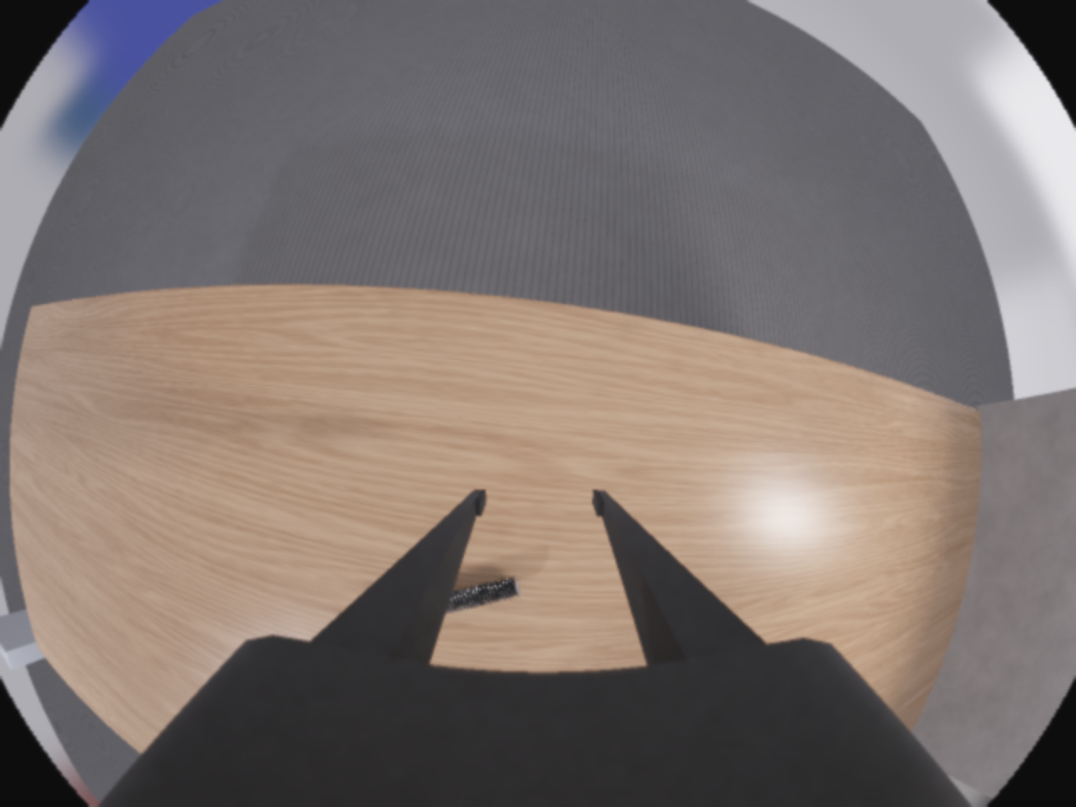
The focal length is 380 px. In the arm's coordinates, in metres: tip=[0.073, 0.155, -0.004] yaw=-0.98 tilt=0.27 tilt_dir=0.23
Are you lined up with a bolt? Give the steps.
Bolt: at (483, 594)
Where the gripper would land: (526, 481)
Gap right in the picture ≈ -0.029 m
Gap up in the picture ≈ -0.073 m
Picture right, in the arm's axes = (cos(yaw), sin(yaw)) = (cos(-0.98), sin(-0.98)) = (0.557, -0.830)
Picture up, in the arm's axes = (-sin(yaw), cos(yaw)) = (0.830, 0.557)
Move = gap right * picture right + gap up * picture up = -0.029 * (0.557, -0.830) + (-0.073) * (0.830, 0.557) = (-0.077, -0.017) m
New position = tip + move = (0.073, 0.155) + (-0.077, -0.017) = (-0.004, 0.138) m
Length of the move = sqrt((-0.077)^2 + (-0.017)^2) = 0.079 m
Lined up (within 0.02 m)? 0.079 >= 0.02, so no
